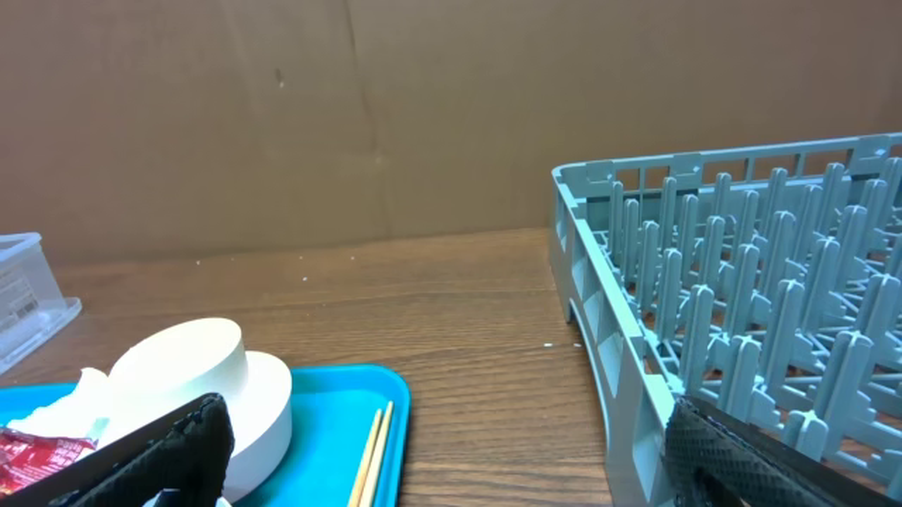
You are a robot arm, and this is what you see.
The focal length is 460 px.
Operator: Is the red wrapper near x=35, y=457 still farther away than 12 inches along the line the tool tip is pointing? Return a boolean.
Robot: False
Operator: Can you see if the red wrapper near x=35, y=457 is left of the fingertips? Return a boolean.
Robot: True
